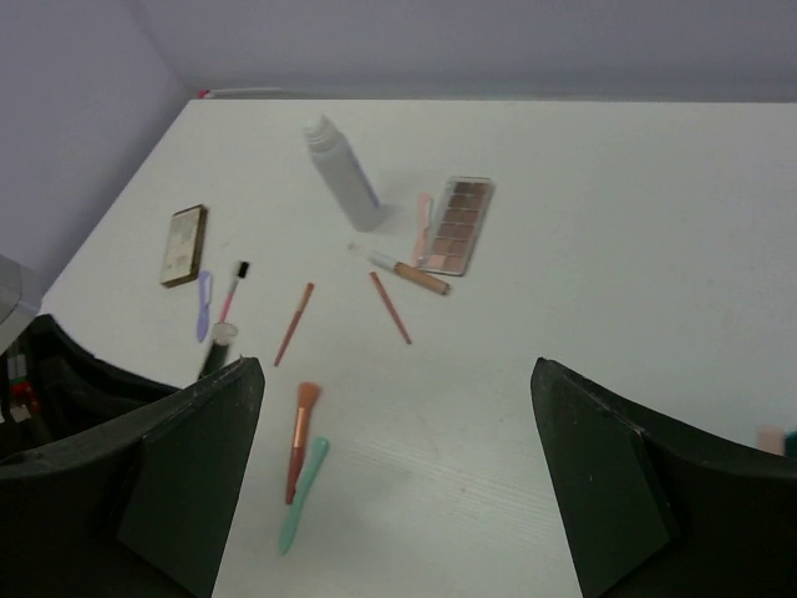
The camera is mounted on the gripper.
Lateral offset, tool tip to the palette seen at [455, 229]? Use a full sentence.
The lateral offset of the palette seen at [455, 229] from the gripper fingertips is 0.066 meters to the right.

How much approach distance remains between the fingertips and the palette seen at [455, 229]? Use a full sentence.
The along-axis distance from the fingertips to the palette seen at [455, 229] works out to 0.336 meters.

